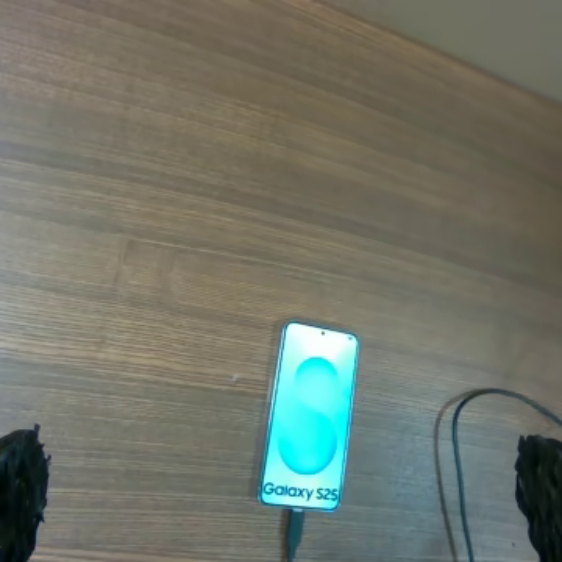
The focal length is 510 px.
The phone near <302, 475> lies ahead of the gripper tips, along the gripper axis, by 224 millimeters.
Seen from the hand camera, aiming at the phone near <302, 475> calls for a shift down.
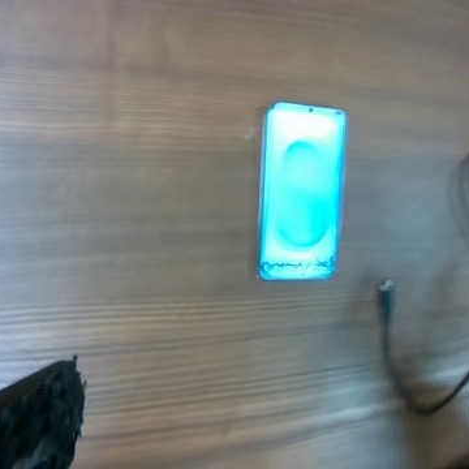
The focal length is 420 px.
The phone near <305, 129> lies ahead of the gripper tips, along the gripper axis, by 290 millimeters.
